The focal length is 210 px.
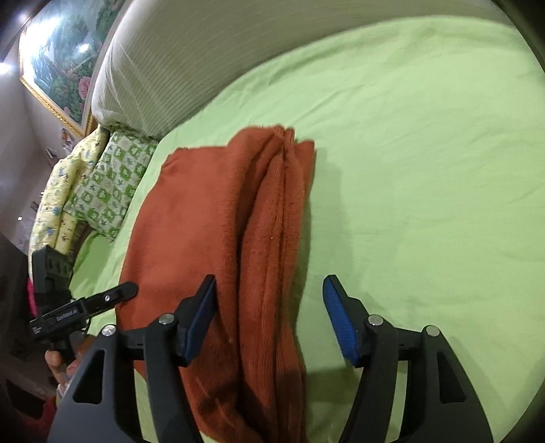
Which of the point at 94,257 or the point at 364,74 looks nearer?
the point at 364,74

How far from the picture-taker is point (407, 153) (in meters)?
0.114

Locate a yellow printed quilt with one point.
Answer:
(58,201)

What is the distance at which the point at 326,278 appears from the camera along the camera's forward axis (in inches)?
4.15

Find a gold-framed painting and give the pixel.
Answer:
[65,48]

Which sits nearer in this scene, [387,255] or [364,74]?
[387,255]

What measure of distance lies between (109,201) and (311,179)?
59.9 cm

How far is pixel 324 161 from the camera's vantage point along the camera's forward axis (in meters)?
0.156

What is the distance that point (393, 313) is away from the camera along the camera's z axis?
0.087 meters

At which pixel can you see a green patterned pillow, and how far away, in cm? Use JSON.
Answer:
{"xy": [112, 184], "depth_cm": 47.9}

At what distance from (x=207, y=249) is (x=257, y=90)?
10.82 inches

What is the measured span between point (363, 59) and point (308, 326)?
287 mm

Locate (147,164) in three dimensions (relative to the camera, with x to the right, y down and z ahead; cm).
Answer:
(-34.5, -18.2, 49.9)

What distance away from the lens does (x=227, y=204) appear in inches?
5.14

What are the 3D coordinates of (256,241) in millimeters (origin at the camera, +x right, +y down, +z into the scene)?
(-8, 7, 123)

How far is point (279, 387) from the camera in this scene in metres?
0.093

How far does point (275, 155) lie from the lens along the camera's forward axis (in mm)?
159

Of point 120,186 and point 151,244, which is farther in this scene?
point 120,186

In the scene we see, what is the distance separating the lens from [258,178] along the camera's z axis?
5.78 inches
